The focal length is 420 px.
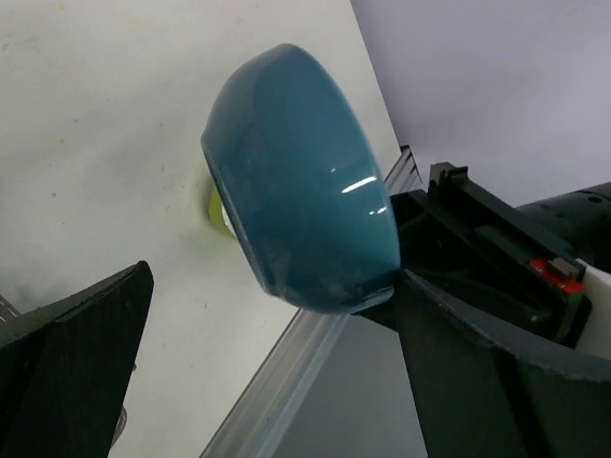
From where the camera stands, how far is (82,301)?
0.105 meters

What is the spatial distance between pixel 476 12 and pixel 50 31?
619 millimetres

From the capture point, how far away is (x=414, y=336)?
0.125 meters

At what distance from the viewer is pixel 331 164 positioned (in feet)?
0.424

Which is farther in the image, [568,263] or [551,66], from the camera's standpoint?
[551,66]

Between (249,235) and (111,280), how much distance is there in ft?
0.151

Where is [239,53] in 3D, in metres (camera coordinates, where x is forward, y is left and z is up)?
(0.490, 0.077, 0.207)

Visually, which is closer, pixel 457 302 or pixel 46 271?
pixel 457 302

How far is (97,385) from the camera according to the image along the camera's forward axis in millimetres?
108

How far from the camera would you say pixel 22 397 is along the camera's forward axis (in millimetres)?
77

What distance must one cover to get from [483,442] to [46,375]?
0.089 metres

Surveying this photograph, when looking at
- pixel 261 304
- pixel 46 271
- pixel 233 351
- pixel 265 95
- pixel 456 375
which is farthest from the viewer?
pixel 261 304

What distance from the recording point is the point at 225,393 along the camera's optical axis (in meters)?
0.442

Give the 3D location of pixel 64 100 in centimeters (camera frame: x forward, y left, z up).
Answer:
(32.6, 19.3, 10.2)

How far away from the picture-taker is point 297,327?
545 mm

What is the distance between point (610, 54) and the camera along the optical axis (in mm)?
630

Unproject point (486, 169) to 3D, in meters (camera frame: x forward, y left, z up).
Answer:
(0.824, -0.348, 0.114)

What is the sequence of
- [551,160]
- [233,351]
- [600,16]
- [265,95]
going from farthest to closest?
[551,160] → [600,16] → [233,351] → [265,95]

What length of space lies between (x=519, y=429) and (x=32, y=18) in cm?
39.3

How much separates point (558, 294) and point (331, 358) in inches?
18.86

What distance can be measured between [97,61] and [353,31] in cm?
49.0

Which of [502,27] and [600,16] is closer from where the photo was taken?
[600,16]

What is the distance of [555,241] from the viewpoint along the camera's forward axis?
0.170 meters
